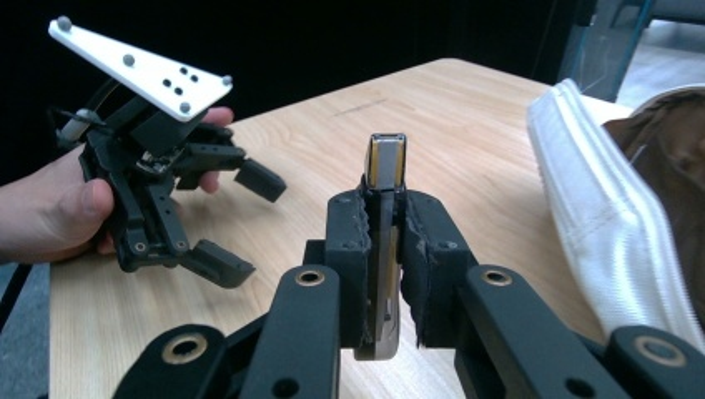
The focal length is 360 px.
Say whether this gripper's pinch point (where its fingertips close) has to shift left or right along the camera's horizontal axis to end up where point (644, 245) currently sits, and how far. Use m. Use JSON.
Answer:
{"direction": "right", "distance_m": 0.096}

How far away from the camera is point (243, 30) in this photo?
946mm

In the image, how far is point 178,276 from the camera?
0.867 ft

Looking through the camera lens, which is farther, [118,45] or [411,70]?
[411,70]

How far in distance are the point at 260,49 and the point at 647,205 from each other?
1020 mm

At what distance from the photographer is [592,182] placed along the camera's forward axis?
0.527 feet

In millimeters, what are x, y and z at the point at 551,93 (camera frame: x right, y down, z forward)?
(135, -72, 244)

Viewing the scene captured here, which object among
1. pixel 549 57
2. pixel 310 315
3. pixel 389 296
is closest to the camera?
pixel 310 315

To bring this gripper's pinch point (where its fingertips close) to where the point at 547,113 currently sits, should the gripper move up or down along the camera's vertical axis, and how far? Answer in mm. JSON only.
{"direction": "up", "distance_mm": 62}

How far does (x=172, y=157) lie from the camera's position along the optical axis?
9.40 inches

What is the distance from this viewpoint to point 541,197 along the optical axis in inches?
12.19

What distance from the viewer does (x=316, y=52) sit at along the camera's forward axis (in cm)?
110.1

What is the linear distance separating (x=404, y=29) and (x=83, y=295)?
1.27 meters

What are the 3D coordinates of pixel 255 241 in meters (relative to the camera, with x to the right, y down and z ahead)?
(-0.077, 0.034, 0.289)

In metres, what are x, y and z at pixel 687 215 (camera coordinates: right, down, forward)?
(0.204, 0.010, 0.218)

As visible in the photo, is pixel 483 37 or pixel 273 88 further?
pixel 483 37

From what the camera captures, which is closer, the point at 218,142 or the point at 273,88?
the point at 218,142

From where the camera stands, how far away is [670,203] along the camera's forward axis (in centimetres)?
23.3

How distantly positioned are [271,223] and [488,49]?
133.3 centimetres

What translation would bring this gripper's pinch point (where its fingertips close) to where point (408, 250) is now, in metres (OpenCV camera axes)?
(0.005, 0.006, -0.022)

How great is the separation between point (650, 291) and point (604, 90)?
1914 millimetres

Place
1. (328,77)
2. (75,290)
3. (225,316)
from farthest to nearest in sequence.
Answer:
(328,77) → (75,290) → (225,316)

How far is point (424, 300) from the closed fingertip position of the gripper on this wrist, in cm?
3.7

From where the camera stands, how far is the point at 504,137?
1.297ft

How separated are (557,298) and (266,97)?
991mm

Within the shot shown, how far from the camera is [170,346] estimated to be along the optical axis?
5.6cm

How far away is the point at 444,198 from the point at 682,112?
0.568ft
